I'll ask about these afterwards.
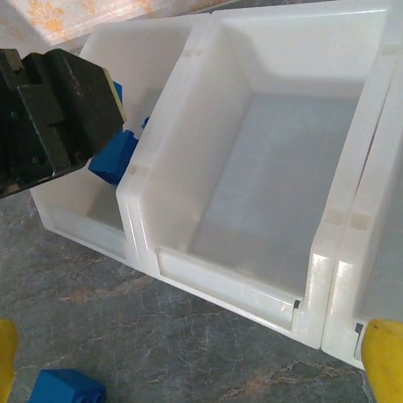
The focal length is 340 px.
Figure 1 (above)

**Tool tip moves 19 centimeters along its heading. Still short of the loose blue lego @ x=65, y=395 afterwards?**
No

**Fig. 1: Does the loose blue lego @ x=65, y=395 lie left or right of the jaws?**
Left

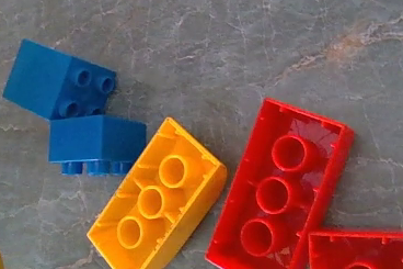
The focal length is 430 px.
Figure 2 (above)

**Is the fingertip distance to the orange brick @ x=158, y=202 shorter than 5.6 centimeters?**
No

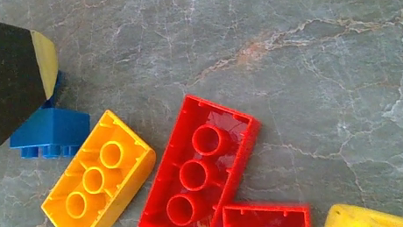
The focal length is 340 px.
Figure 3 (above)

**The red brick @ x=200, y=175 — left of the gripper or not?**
No

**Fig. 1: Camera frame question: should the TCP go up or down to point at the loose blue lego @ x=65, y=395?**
Down

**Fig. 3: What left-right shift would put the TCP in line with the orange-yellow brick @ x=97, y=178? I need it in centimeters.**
Left by 2.8 centimeters

